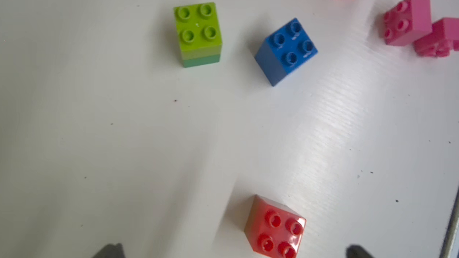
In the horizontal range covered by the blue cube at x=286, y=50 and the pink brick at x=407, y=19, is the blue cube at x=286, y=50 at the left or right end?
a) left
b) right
a

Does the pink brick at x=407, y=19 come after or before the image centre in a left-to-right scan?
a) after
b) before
a

